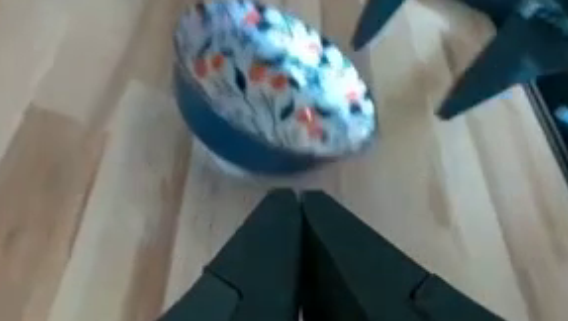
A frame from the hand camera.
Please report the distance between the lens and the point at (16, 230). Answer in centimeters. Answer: About 26.8 cm from the camera.
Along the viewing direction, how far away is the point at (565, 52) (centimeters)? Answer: It's about 33.7 cm away.
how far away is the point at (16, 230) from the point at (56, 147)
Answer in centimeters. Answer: Around 5.4 cm, point to point.
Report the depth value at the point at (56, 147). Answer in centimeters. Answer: I'd say 30.8 cm.
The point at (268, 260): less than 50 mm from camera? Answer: no
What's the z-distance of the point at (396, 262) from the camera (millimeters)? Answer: 80 mm, roughly.
